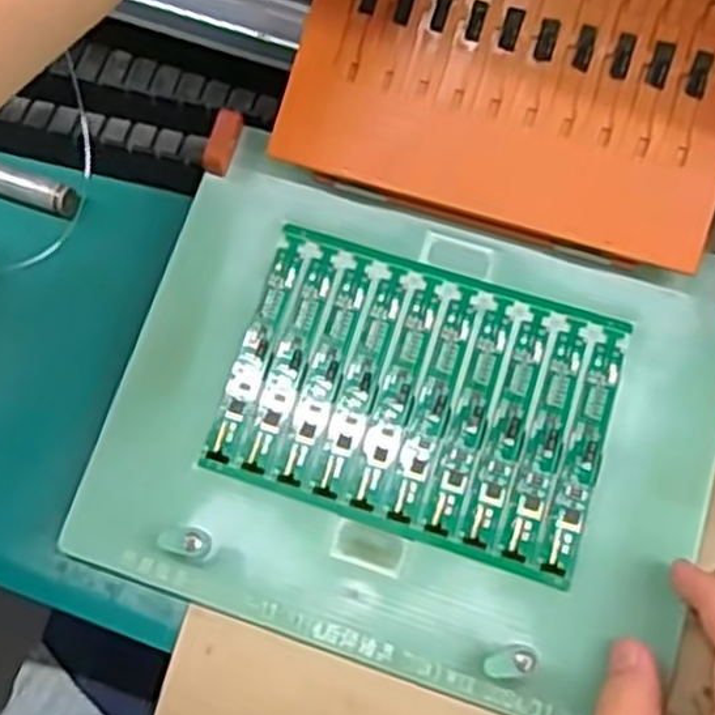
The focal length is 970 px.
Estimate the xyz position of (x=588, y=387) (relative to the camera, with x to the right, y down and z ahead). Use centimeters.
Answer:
(10.1, 1.3, 43.5)

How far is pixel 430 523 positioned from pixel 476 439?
0.136 ft

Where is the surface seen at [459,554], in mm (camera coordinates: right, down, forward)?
(43, 83, 420)

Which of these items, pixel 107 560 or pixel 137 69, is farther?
pixel 137 69

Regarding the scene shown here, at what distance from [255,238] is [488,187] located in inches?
4.35

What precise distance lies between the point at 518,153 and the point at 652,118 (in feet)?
0.195

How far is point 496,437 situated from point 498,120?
14.2cm

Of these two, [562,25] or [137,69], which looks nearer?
[562,25]

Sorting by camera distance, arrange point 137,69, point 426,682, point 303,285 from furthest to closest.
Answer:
1. point 137,69
2. point 303,285
3. point 426,682

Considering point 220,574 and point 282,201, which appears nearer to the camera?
point 220,574

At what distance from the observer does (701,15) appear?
1.403 feet

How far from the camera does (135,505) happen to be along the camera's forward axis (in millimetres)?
423

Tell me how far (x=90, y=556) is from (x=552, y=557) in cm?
19.7

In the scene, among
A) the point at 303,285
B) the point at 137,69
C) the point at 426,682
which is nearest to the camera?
the point at 426,682

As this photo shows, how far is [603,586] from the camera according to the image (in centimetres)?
41.1

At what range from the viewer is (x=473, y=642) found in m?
0.409

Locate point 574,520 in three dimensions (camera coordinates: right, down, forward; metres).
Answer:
(0.091, 0.068, 0.419)

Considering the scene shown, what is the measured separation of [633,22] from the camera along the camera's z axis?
430 millimetres

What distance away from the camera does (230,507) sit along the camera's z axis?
42.0cm

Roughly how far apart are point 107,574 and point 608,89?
30.7 cm

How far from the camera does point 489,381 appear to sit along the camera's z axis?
437 millimetres

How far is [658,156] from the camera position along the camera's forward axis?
1.411 ft

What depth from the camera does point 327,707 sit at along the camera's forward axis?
41.7cm
